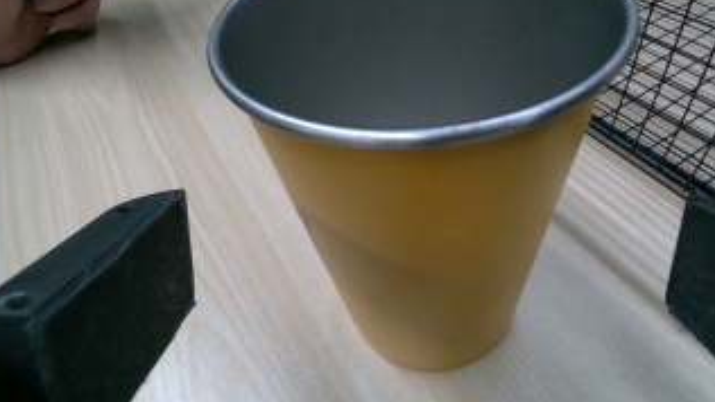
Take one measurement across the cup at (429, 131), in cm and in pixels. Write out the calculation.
Real size ≈ 7.9 cm
Opposite edges: (212, 34), (560, 191)
Size in the image = √((560 − 212)² + (191 − 34)²) = 382 px
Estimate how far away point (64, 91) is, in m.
0.305
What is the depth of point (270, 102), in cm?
11.9
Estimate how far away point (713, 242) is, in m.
0.072
